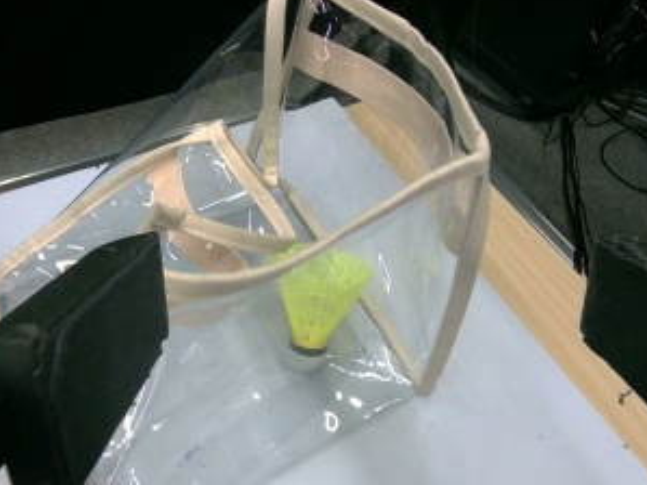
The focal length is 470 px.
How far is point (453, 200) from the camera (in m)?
0.203
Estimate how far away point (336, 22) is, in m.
0.291
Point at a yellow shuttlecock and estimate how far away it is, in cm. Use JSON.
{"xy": [323, 284], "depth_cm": 29.6}
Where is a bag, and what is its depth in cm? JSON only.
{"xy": [301, 176], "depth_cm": 43.6}
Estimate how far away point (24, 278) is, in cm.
33.5
